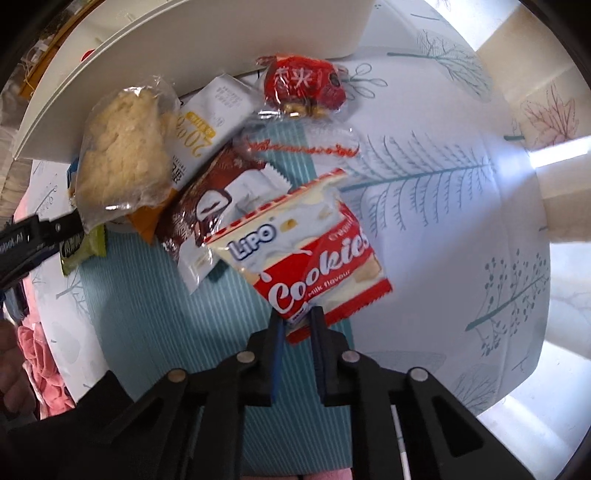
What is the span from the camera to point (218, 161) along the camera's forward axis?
11.5 cm

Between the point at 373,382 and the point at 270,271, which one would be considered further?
the point at 270,271

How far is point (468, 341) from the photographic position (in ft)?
0.413

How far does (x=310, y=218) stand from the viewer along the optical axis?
10.0cm

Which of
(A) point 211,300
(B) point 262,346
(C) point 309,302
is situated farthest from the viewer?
(A) point 211,300

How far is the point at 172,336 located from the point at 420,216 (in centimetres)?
18.4

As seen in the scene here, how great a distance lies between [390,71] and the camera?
11.8 centimetres

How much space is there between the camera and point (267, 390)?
0.207 ft

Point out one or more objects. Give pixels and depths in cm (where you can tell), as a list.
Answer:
- clear-bagged pastry (122,155)
- striped teal mat (148,314): 13.6 cm

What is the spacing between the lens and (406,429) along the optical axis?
50mm

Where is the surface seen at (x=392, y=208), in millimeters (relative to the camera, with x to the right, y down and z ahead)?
(57, -27, 124)

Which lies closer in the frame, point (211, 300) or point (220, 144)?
point (220, 144)

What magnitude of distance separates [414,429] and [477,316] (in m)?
0.128

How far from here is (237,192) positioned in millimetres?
113

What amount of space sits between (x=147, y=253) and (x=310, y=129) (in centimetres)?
13.7

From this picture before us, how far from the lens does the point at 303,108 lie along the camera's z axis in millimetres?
101

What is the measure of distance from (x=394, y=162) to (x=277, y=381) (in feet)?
0.436

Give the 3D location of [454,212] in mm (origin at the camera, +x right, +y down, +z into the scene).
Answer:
(105, -28, 122)
